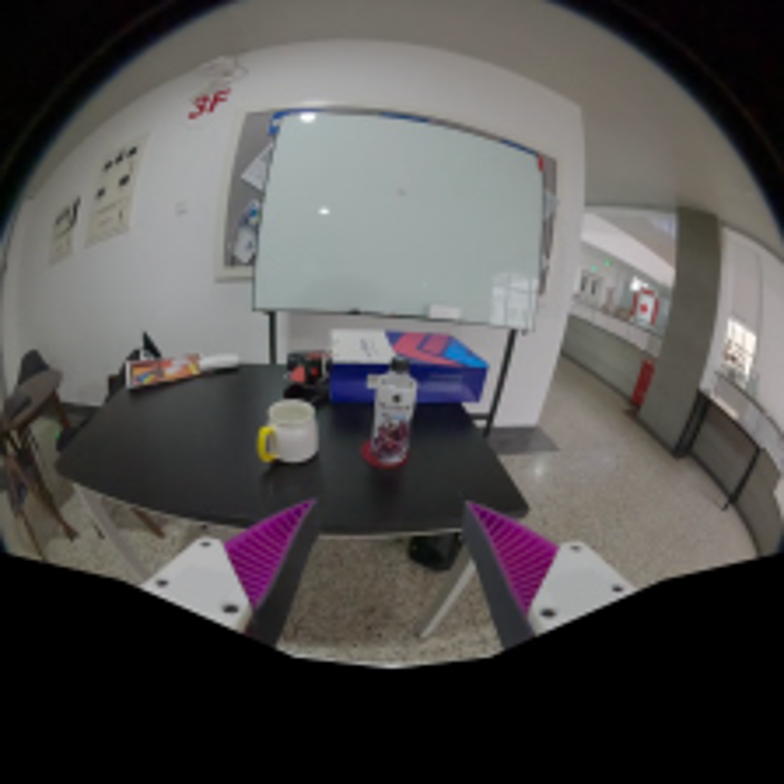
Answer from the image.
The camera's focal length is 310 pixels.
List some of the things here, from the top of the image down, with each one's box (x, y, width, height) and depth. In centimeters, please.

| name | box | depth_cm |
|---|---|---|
| whiteboard | [256, 112, 290, 217] | 103.5 |
| blue cardboard box | [329, 329, 157, 73] | 75.2 |
| black and red object | [284, 350, 48, 52] | 75.1 |
| clear plastic bottle | [371, 357, 45, 109] | 47.2 |
| black and red object | [630, 360, 24, 50] | 277.7 |
| white mug | [259, 399, 59, 63] | 48.2 |
| black bag | [410, 532, 52, 38] | 112.0 |

